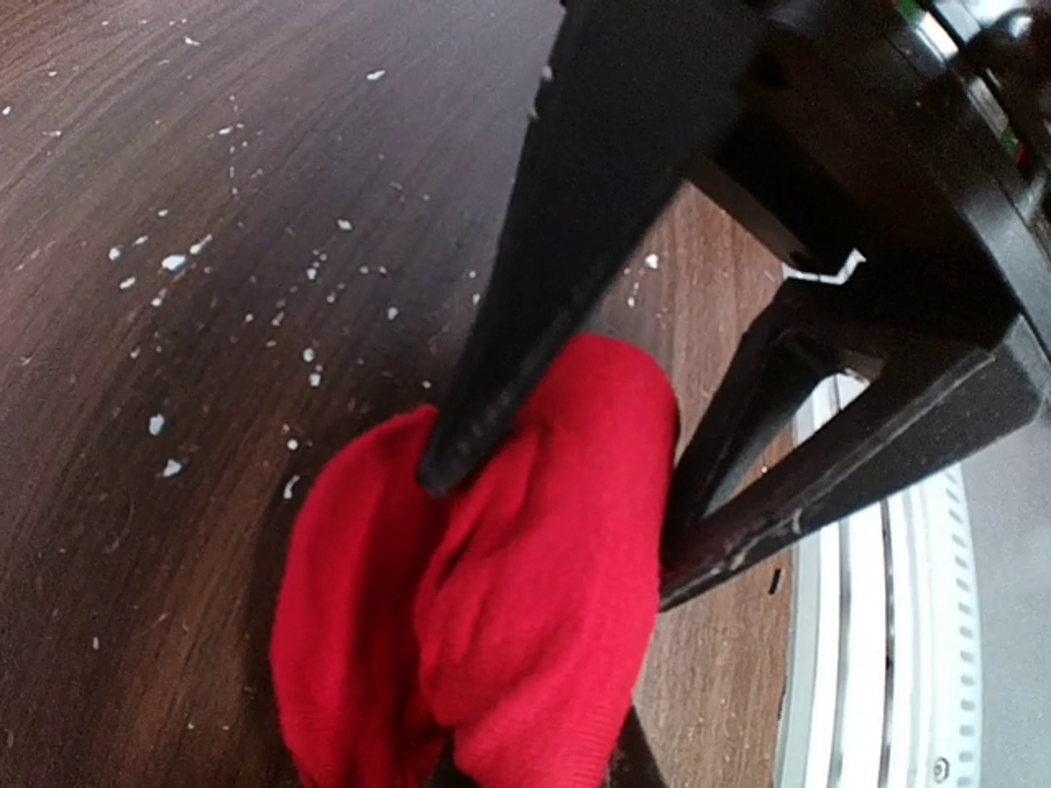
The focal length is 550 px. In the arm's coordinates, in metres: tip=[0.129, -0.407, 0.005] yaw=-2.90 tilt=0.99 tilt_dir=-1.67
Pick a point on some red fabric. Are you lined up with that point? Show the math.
Red fabric: pixel (480, 619)
Spot straight below the gripper: (545, 691)
Gap right in the picture ≈ -0.023 m
Gap up in the picture ≈ 0.010 m
Picture right, in the arm's axes = (cos(yaw), sin(yaw)) = (cos(-2.90), sin(-2.90)) = (-0.971, -0.239)
Picture up, in the arm's axes = (-sin(yaw), cos(yaw)) = (0.239, -0.971)
Move = gap right × picture right + gap up × picture up = -0.023 × (-0.971, -0.239) + 0.010 × (0.239, -0.971) = (0.025, -0.004) m
Goal = tip + move = (0.129, -0.407) + (0.025, -0.004) = (0.154, -0.411) m
Distance to move = √(0.025² + (-0.004)²) = 0.025 m
Lined up (within 0.02 m)? 0.025 ≥ 0.02, so no
